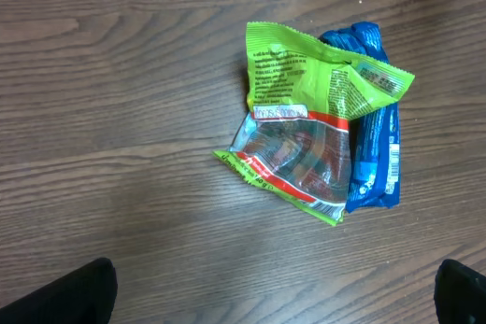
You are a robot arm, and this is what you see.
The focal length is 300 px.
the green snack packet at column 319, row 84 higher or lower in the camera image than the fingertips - Higher.
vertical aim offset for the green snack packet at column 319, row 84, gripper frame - 25mm up.
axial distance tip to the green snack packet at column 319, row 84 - 182mm.
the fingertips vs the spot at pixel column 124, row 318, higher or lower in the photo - Higher.
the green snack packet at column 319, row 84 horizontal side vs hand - Right.
